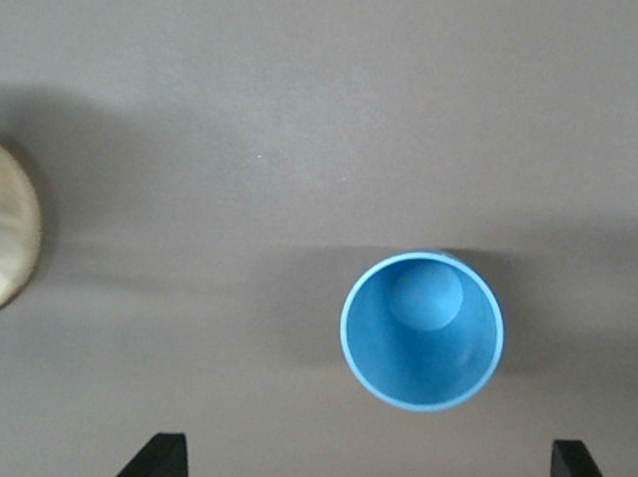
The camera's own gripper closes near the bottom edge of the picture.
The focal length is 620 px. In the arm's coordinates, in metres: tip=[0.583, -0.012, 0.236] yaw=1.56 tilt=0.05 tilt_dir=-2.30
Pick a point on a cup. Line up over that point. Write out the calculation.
Cup: pixel (420, 320)
Where the gripper would land: (408, 315)
Offset right in the picture ≈ 0.008 m
Offset up in the picture ≈ -0.003 m
Picture right, in the arm's axes = (cos(yaw), sin(yaw)) = (cos(1.56), sin(1.56)) = (0.011, 1.000)
Picture up, in the arm's axes = (-sin(yaw), cos(yaw)) = (-1.000, 0.011)
Move = offset right × picture right + offset up × picture up = 0.008 × (0.011, 1.000) + (-0.003) × (-1.000, 0.011) = (0.003, 0.008) m
New position = tip + move = (0.583, -0.012) + (0.003, 0.008) = (0.586, -0.004) m
Length of the move = √(0.003² + 0.008²) = 0.009 m
Lined up before the move (within 0.02 m)? 0.009 < 0.02, so yes
